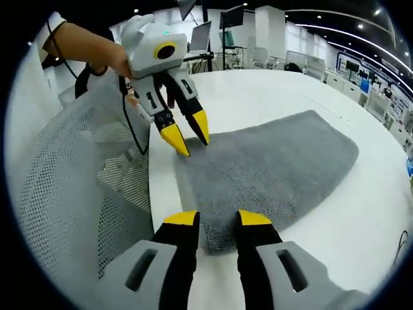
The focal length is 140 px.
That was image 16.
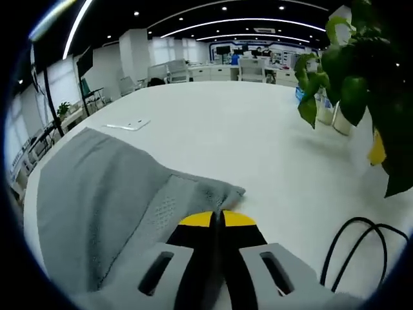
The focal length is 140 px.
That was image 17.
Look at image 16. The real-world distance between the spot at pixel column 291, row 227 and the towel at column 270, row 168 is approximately 0.095 meters.
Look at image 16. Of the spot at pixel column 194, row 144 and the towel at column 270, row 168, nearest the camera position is the towel at column 270, row 168.
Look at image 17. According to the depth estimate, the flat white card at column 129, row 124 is 0.350 meters from the camera.
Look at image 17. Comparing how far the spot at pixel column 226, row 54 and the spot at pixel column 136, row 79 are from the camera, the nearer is the spot at pixel column 136, row 79.
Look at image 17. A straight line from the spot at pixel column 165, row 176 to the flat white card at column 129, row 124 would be 0.292 meters long.
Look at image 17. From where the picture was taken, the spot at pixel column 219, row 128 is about 0.272 meters away.
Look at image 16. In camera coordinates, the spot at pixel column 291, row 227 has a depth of 0.126 meters.
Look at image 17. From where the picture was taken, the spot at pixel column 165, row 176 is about 0.162 meters away.
